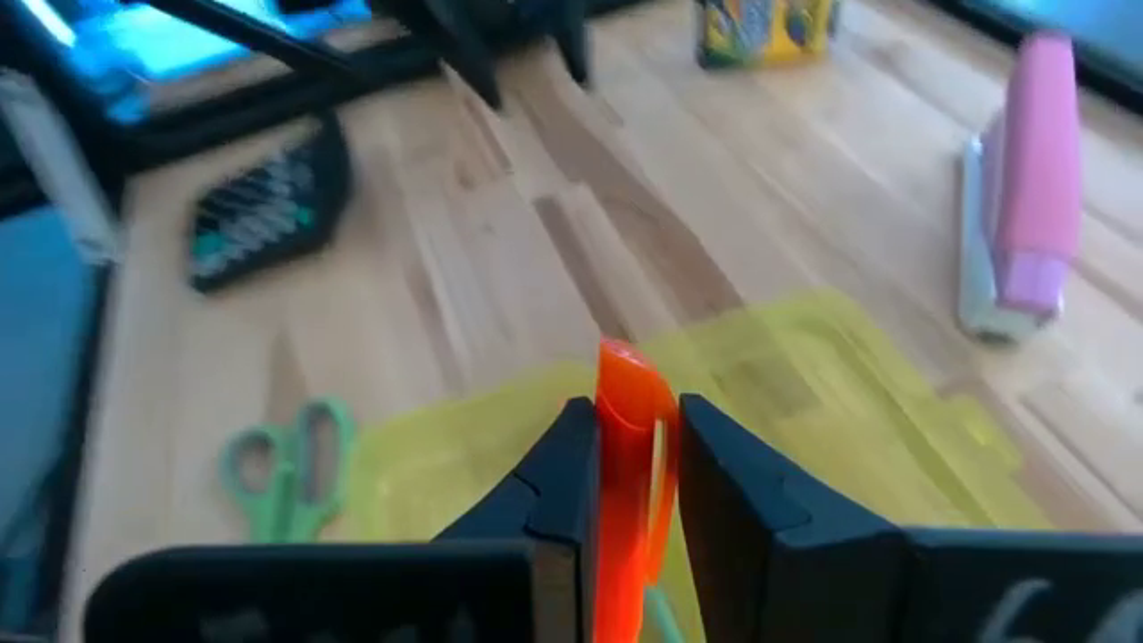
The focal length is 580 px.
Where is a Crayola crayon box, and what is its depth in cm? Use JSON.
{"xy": [756, 33], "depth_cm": 48.4}
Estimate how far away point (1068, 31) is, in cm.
45.4
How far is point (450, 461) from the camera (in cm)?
31.7
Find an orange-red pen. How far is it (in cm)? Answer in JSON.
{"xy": [636, 404], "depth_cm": 10.1}
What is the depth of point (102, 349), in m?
0.40
